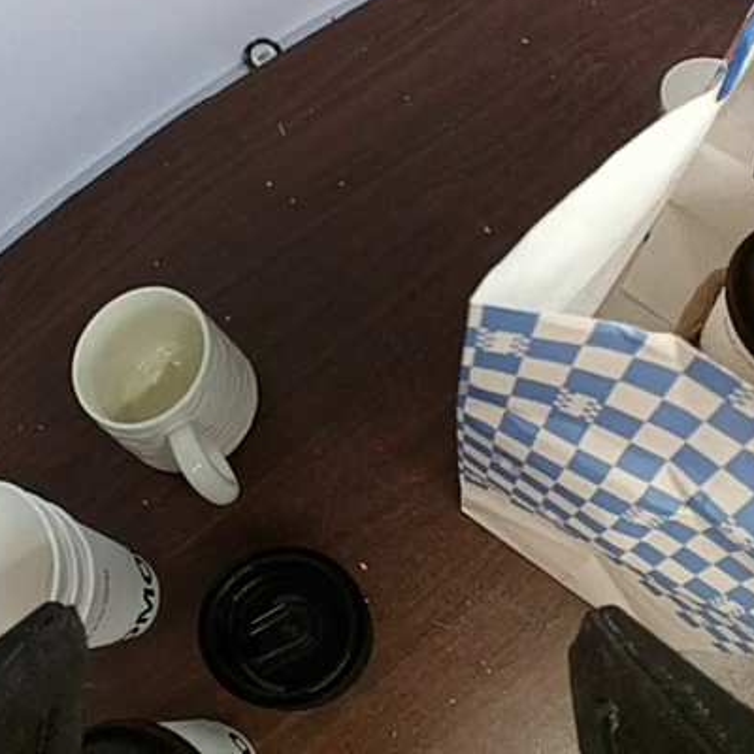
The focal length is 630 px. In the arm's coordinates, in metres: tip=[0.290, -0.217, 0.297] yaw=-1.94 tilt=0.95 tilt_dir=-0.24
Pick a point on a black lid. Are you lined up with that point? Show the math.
Black lid: pixel (283, 621)
Spot straight below the gripper: (415, 644)
Gap right in the image ≈ -0.068 m
Gap up in the image ≈ 0.013 m
Image right, in the arm's axes = (cos(yaw), sin(yaw)) = (cos(-1.94), sin(-1.94)) = (-0.361, -0.933)
Image up, in the arm's axes = (-sin(yaw), cos(yaw)) = (0.933, -0.361)
Move = gap right × image right + gap up × image up = -0.068 × (-0.361, -0.933) + 0.013 × (0.933, -0.361) = (0.037, 0.059) m
Goal = tip + move = (0.290, -0.217) + (0.037, 0.059) = (0.327, -0.158) m
Length of the move = √(0.037² + 0.059²) = 0.070 m
Lined up (within 0.02 m)? 0.070 ≥ 0.02, so no
